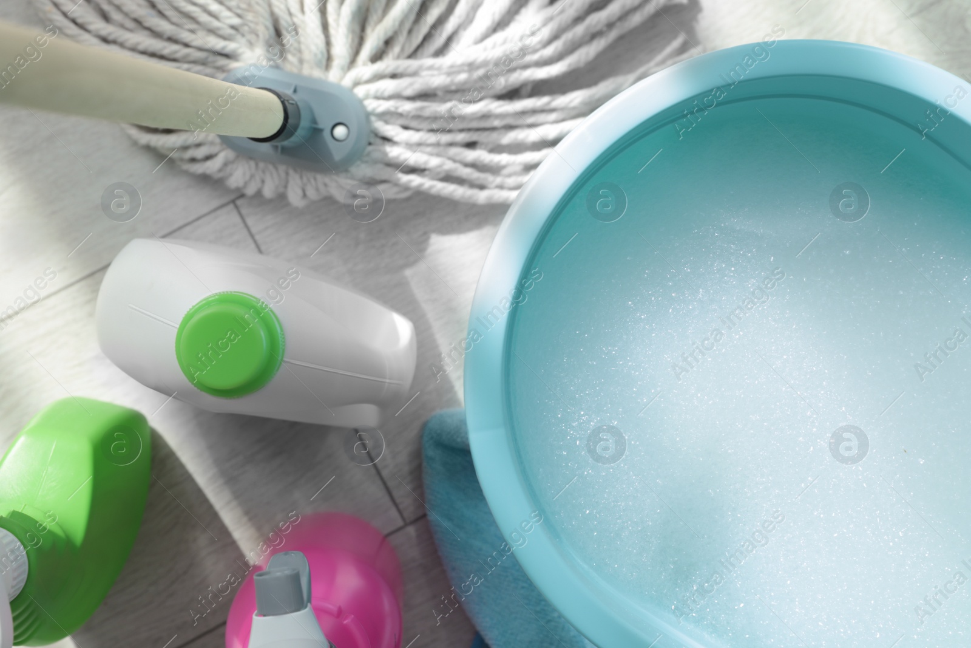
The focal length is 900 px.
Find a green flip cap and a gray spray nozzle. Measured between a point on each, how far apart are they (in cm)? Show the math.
Green flip cap: at (229, 344), depth ≈ 32.5 cm
Gray spray nozzle: at (283, 585), depth ≈ 32.6 cm
Offset across the image ≈ 9.0 cm
Depth offset = 32.6 − 32.5 = 0.1 cm
Distance = √(offset across the image² + depth offset²) = √(9.0² + 0.1²) = 9.0 cm
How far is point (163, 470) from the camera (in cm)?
45.1
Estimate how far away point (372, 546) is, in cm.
43.5
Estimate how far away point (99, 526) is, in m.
0.412
